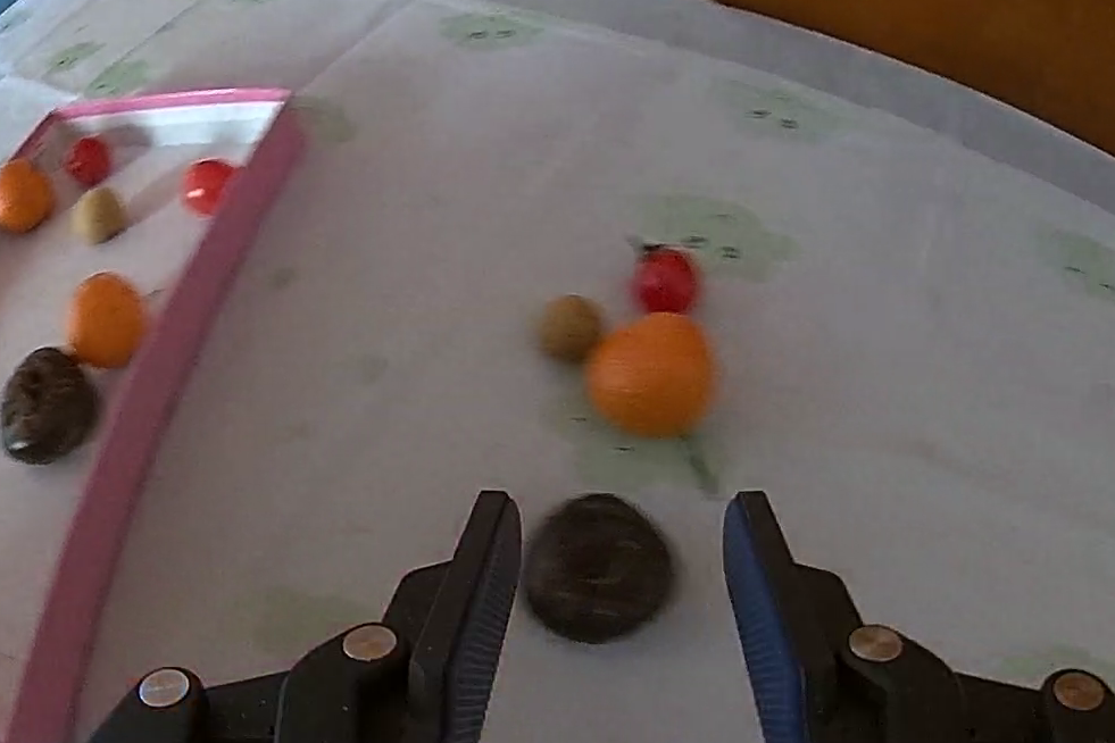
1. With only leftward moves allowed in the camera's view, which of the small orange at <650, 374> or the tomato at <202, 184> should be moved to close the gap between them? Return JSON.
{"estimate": "the small orange"}
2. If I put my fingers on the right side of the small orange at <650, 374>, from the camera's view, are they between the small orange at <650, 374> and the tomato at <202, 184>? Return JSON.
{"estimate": "no"}
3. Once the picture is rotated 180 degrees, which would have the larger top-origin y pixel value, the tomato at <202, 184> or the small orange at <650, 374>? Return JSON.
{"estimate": "the tomato"}
